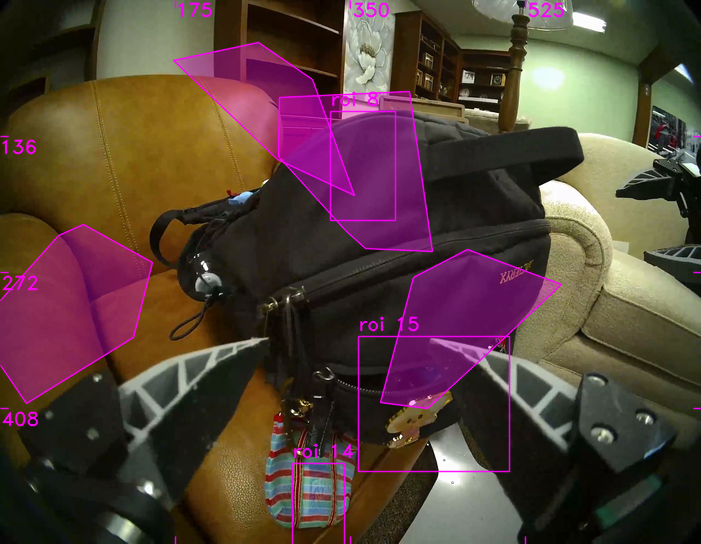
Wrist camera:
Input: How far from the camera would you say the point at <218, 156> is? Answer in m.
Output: 0.620 metres.
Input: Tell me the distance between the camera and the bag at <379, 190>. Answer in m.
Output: Around 0.147 metres.
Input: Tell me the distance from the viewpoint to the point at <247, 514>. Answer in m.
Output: Depth: 0.190 metres.
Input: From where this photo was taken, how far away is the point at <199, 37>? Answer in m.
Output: Estimated at 1.263 metres.
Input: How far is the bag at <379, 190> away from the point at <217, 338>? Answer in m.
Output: Best guess: 0.319 metres.
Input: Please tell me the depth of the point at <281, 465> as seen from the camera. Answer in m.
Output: Around 0.188 metres.
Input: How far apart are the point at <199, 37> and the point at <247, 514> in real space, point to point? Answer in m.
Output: Best guess: 2.066 metres.
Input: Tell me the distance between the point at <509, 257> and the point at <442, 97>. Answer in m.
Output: Looks like 4.441 metres.
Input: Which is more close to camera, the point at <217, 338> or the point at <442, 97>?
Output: The point at <217, 338> sits closer.
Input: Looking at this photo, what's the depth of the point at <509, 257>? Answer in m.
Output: Close to 0.163 metres.
